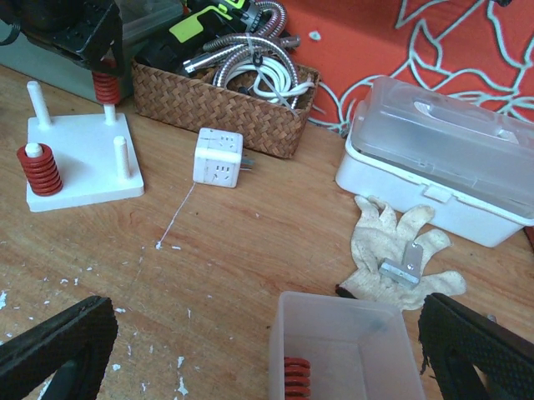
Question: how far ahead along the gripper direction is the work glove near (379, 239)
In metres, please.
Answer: Along the tool axis, the work glove near (379, 239) sits beyond the tool tip by 0.285 metres.

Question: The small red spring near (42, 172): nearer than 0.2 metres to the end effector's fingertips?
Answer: no

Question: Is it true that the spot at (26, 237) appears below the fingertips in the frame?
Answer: No.

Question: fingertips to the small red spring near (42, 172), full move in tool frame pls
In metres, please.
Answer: The fingertips will meet the small red spring near (42, 172) after a gripper-frame move of 0.231 metres left, 0.051 metres down and 0.228 metres forward.

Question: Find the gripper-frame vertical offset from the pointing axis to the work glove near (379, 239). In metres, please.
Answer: The gripper's vertical error to the work glove near (379, 239), expressed in its own frame, is 0.166 metres down.

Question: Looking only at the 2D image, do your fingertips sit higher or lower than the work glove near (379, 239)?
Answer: The fingertips are lower in the 2D image.

